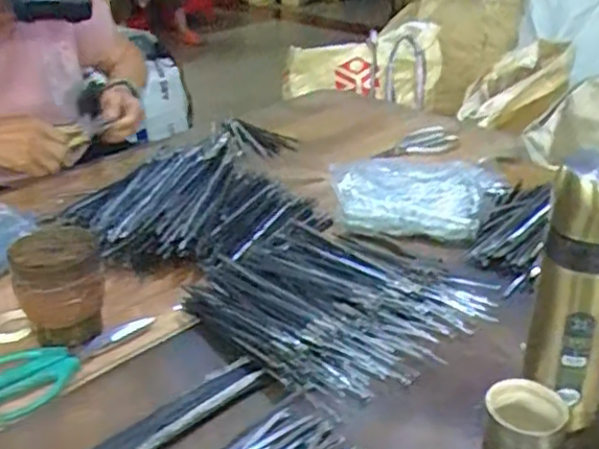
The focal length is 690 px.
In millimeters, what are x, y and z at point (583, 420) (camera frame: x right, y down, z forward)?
(243, 167, 586)

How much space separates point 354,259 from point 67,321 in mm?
313

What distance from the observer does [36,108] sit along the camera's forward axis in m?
1.160

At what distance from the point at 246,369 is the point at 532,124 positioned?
3.319ft

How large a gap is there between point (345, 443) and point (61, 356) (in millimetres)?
298

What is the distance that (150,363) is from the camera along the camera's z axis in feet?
2.272

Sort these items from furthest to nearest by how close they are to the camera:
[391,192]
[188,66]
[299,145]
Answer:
1. [188,66]
2. [299,145]
3. [391,192]

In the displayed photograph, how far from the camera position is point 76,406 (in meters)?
0.631

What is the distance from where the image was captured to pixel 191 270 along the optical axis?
32.21 inches

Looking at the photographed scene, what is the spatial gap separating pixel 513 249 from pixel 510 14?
6.426ft

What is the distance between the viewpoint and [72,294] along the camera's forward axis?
659 millimetres

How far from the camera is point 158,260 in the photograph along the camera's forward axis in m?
0.831

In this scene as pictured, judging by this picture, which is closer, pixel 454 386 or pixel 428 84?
pixel 454 386

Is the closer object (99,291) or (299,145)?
(99,291)

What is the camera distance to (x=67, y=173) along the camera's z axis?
1035 mm

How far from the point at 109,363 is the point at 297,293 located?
0.660 feet

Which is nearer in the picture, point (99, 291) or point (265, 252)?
point (99, 291)

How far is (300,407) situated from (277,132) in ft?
2.261

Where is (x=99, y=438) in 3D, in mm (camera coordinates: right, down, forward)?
(-170, 182, 589)

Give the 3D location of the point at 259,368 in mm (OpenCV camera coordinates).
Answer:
(-38, 138, 662)

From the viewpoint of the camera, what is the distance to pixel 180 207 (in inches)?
33.50

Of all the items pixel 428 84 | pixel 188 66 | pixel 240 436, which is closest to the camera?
pixel 240 436

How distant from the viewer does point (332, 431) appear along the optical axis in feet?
1.905
